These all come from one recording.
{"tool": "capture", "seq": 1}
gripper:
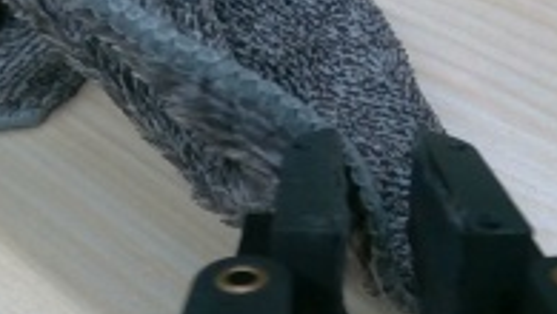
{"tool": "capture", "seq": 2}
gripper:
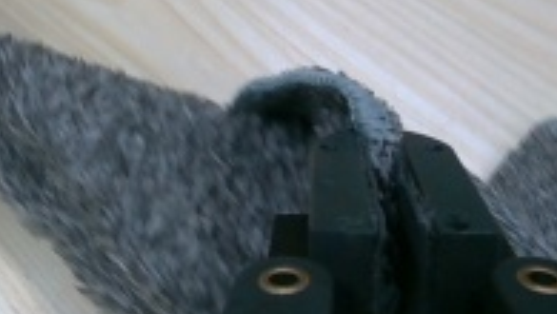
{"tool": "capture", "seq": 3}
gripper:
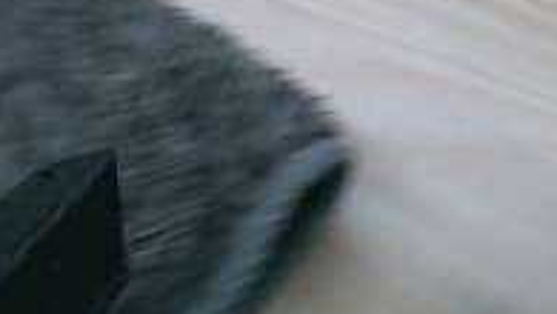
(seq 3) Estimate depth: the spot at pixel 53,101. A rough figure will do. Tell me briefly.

The spot at pixel 53,101 sits about 14 cm away.

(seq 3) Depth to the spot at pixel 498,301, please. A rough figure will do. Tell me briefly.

Around 12 cm.

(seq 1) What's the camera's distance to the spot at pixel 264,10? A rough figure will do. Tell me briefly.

Approximately 17 cm.

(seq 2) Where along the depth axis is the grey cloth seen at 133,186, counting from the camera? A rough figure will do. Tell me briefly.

Somewhere near 17 cm.

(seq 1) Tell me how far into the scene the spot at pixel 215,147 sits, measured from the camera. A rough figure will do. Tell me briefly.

It's roughly 12 cm from the lens.

